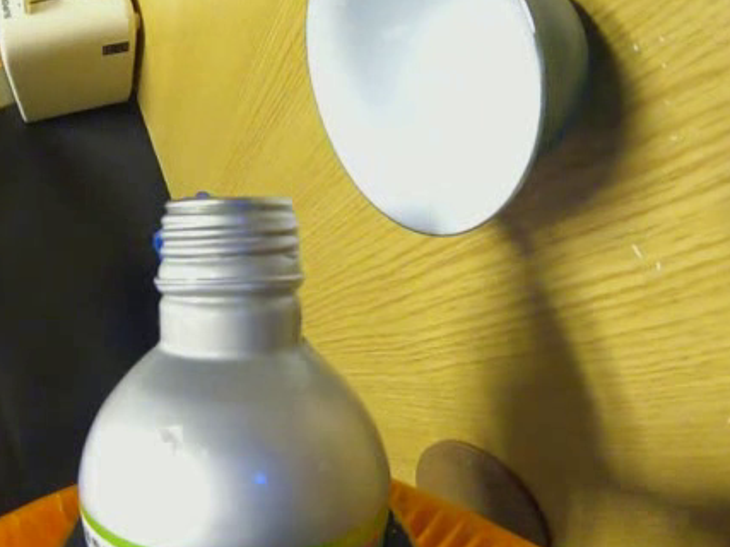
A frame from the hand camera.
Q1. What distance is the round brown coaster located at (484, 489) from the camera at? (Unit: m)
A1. Maybe 0.245 m.

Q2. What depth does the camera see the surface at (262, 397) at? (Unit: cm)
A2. I'd estimate 9.1 cm.

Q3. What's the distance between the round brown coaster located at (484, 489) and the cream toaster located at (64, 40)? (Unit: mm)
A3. About 588 mm, straight-line.

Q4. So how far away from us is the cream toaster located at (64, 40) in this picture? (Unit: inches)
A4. Depth: 18.2 in.

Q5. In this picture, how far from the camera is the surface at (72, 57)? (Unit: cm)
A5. It's roughly 49.3 cm from the lens.

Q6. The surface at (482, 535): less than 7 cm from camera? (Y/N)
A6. N

